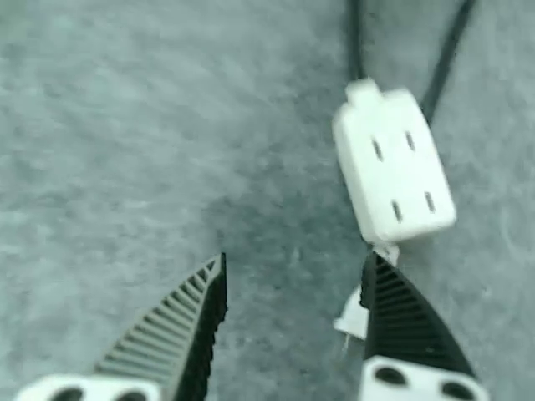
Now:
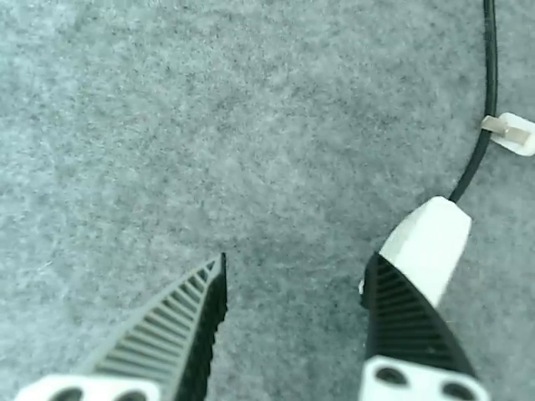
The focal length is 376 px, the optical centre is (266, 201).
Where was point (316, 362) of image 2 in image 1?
hidden
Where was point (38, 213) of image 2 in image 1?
out of view
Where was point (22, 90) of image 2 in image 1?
out of view
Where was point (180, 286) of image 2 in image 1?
on the gripper
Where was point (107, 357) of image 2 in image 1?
on the gripper
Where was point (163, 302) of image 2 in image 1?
on the gripper
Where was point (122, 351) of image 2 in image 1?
on the gripper
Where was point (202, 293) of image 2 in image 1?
on the gripper
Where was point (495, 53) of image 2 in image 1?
out of view
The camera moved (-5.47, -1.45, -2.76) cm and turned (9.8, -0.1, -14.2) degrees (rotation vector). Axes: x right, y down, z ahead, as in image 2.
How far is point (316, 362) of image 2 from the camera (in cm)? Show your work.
Same point in image 1: hidden, so can't triangulate
Estimated depth ≈ 16.6 cm
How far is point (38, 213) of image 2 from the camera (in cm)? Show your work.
Same point in image 1: out of view, so can't triangulate
Estimated depth ≈ 15.5 cm
